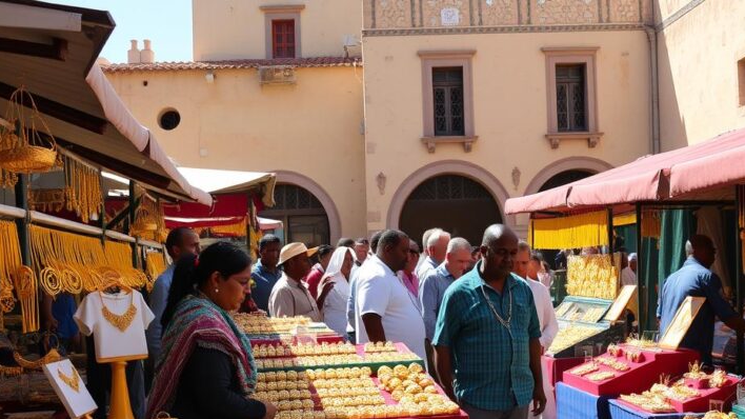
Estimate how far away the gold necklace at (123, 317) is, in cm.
324.2
